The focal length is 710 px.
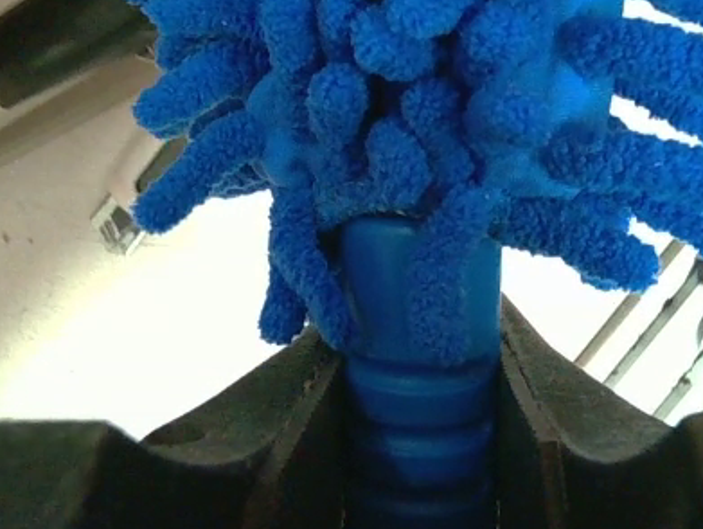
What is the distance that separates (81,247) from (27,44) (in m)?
0.09

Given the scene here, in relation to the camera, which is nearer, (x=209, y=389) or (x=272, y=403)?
(x=272, y=403)

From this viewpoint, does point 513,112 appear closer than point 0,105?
Yes

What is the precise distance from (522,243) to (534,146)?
0.055 ft

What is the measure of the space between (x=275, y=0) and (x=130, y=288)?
230mm

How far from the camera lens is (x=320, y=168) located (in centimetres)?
10.0

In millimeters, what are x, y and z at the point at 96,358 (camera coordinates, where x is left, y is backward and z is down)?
(105, -307, 38)

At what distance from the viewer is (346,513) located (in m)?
0.11

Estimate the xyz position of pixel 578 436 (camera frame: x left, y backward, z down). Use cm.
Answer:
(-2.4, -7.3, 1.8)

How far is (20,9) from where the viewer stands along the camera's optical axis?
9.16 inches

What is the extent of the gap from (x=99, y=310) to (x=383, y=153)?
23.9cm

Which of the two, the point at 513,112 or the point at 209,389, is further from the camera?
the point at 209,389

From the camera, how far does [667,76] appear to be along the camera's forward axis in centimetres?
8.7

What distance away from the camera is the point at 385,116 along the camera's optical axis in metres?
0.10

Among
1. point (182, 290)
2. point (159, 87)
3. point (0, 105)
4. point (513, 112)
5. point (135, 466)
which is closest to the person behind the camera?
point (135, 466)

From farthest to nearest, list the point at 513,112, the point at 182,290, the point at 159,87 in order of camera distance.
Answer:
the point at 182,290, the point at 159,87, the point at 513,112

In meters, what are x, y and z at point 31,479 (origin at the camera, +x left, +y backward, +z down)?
(0.015, -0.035, 0.010)

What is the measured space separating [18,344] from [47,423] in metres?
0.29

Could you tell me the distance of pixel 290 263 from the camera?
0.10 m

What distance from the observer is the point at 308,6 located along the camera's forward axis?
92 mm

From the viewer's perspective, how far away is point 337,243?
0.10 metres

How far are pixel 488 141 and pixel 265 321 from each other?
0.05 metres

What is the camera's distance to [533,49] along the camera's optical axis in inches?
3.38
